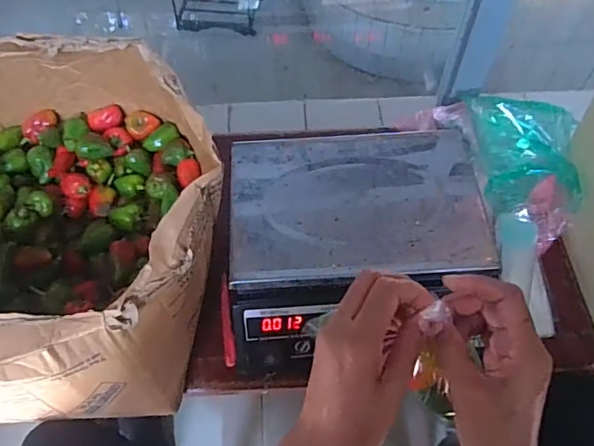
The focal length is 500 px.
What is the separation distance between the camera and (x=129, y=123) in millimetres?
809

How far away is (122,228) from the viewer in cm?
70.9

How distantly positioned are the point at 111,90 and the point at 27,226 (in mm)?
251

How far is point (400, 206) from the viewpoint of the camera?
66.9cm

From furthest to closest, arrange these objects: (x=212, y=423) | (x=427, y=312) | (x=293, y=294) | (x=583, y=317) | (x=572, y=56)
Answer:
(x=212, y=423)
(x=572, y=56)
(x=583, y=317)
(x=293, y=294)
(x=427, y=312)

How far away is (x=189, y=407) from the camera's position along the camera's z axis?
40.66 inches

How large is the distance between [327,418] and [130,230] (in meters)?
0.471

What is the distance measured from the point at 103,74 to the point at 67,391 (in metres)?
0.485

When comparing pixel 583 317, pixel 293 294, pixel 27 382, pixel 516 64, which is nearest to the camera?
pixel 27 382

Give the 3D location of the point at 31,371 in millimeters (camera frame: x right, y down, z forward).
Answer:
(-248, 139, 470)

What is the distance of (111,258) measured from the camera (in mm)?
679

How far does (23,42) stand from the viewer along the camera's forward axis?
2.198 feet

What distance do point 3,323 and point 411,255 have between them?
452 millimetres

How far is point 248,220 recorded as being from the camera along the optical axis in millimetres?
660

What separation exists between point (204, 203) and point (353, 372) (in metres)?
0.320

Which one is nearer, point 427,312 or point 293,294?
point 427,312

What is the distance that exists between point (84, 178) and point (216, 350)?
33.5 cm

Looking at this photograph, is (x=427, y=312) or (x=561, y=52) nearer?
(x=427, y=312)

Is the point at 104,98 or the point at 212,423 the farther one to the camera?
the point at 212,423

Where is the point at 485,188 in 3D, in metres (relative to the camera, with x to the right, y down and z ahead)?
(0.271, -0.049, 0.724)

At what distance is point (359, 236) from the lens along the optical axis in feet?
2.132

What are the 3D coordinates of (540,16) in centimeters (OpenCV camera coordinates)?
(38.3, -32.5, 78.9)

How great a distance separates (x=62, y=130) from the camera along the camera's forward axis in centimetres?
79.1
